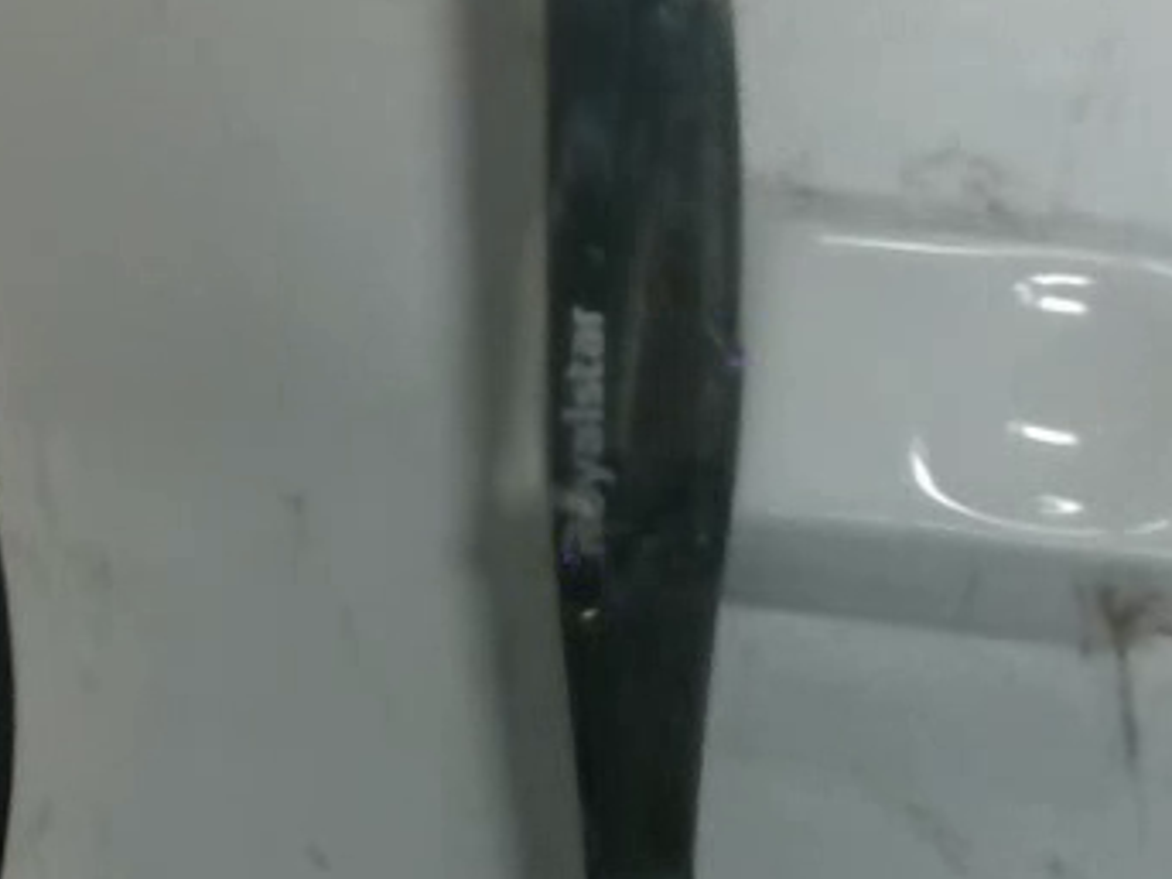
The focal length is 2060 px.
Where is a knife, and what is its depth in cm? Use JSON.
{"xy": [644, 559], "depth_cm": 21.2}
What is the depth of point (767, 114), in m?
0.227
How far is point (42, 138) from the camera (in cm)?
22.4
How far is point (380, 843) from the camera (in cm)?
22.3
